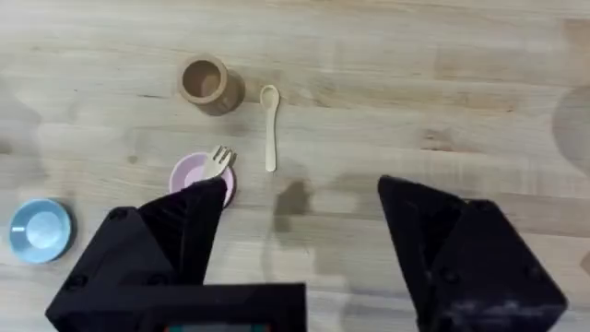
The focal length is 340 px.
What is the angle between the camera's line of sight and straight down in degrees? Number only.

7

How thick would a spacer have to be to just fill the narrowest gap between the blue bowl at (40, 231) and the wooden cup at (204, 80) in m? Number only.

0.211

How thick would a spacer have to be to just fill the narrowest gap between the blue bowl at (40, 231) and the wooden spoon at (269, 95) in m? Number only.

0.251

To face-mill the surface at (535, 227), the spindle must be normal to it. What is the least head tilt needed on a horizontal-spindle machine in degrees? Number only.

90

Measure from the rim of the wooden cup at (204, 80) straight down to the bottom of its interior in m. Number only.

0.047

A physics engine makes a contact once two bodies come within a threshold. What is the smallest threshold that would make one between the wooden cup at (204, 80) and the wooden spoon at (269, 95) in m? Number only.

0.022

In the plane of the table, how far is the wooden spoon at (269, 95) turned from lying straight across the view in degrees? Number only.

90

